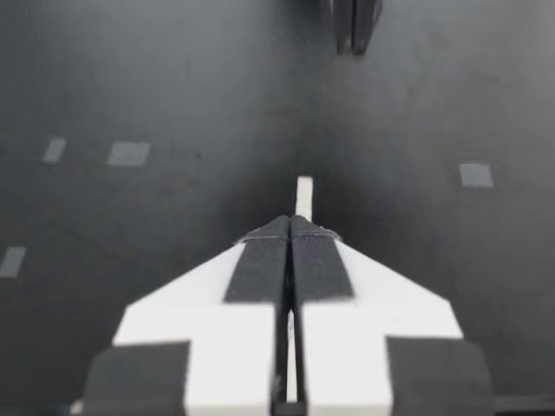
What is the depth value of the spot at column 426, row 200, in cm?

32.9 centimetres.

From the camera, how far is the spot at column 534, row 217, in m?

0.323 metres.

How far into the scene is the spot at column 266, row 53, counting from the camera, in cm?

40.2 centimetres.

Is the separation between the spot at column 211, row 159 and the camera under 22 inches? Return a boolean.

True

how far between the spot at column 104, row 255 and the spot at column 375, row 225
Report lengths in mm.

152 millimetres.

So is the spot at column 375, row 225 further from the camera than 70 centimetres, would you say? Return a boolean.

False

